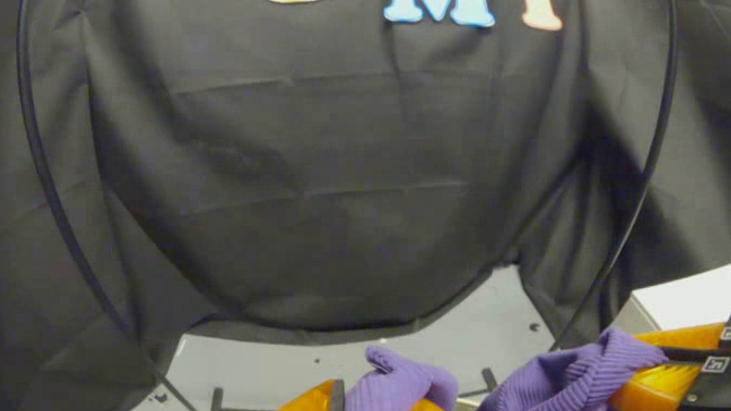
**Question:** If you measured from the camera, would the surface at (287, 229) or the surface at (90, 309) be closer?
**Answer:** the surface at (90, 309)

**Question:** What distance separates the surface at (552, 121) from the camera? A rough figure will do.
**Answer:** 110 centimeters

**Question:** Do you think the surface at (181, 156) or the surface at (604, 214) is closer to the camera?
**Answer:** the surface at (181, 156)

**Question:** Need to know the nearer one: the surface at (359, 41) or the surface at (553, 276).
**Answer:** the surface at (359, 41)

